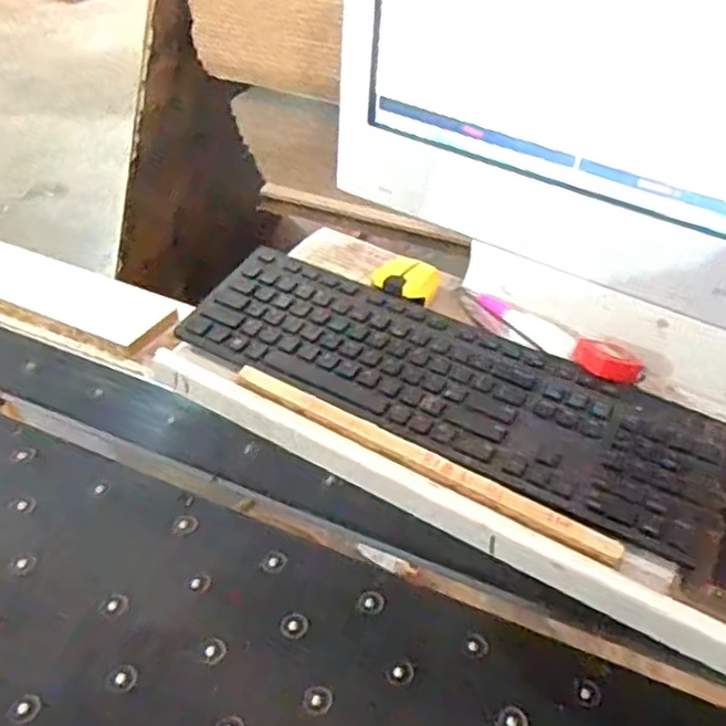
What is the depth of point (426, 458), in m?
0.528
